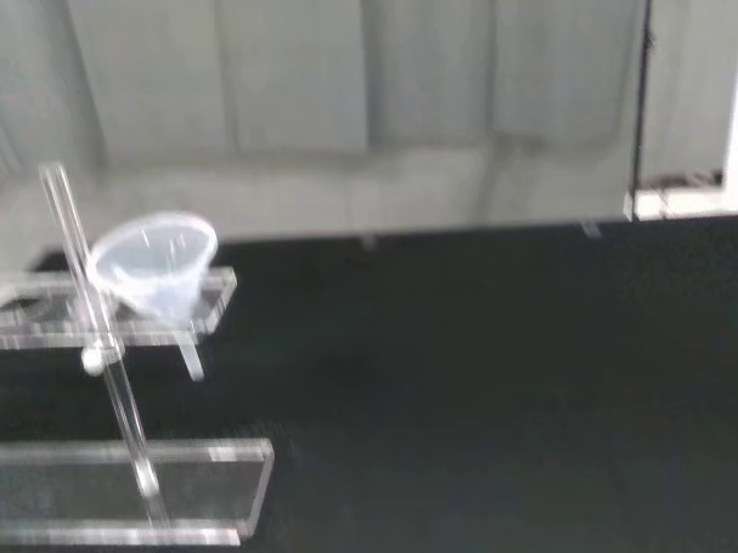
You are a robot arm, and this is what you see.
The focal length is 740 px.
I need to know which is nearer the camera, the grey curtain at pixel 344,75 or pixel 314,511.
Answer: Pixel 314,511 sits closer.
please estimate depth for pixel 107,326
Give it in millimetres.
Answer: I'd estimate 526 mm.
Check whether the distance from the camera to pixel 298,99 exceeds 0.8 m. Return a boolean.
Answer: True
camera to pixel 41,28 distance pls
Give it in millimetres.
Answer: About 1218 mm from the camera.
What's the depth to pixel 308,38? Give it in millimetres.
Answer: The camera is 1210 mm from pixel 308,38.
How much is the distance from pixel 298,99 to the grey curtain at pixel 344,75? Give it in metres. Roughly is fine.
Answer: Around 0.09 m.
